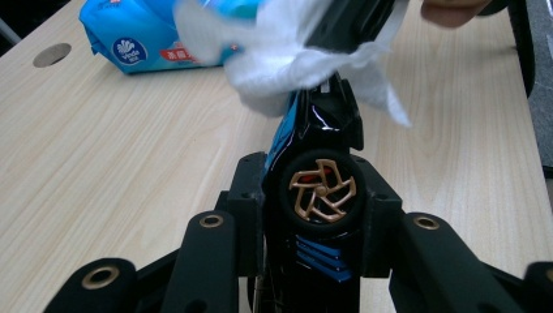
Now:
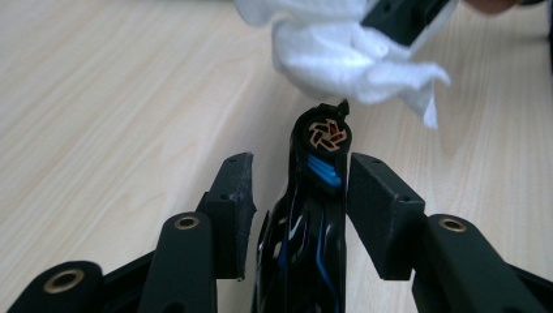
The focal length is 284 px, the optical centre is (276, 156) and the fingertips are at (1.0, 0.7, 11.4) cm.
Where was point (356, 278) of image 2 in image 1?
out of view
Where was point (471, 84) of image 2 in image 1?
[445, 99]
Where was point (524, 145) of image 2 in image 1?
[504, 148]
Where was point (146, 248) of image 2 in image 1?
out of view
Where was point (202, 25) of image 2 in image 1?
[180, 96]
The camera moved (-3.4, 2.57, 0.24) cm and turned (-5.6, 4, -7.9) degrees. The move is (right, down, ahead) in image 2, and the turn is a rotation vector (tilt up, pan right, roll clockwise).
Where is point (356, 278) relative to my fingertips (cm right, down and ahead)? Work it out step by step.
Match in image 1: out of view, so can't triangulate
Depth by eye ≈ 15.5 cm
Right of the camera = (x - centre x) · depth / focal length = (356 - 276) · 15.5 / 284 = 4.4 cm
Down from the camera = (y - centre y) · depth / focal length = (278 - 156) · 15.5 / 284 = 6.7 cm
Offset = (right, down, depth) - fingertips = (4.4, 6.7, 15.5) - (1.0, 0.7, 11.4) = (3.4, 6.0, 4.1) cm
Between the fingers? no
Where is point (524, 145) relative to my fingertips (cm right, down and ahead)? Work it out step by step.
Match in image 1: (504, 148)
Lens distortion: small
With the camera's turn undone = (504, 148) rotated by (5.6, -4, 7.9) degrees = (474, 150)
Disparity in x = 474 - 524 = -50 px
Pixels from centre = 474 - 276 = 198 px
Depth = (focal length · move right - pixels from centre · move ahead) / disparity = (284 · (-3.4) - 198 · 0.24) / (-50) = (-965.6 - 47.52) / (-50) = -1013.12 / (-50) = 20.3 cm
Right of the camera ≈ 18.0 cm
Down from the camera ≈ -0.8 cm
Offset = (right, down, depth) - fingertips = (18.0, -0.8, 20.3) - (1.0, 0.7, 11.4) = (17.0, -1.5, 8.9) cm
Between the fingers? no
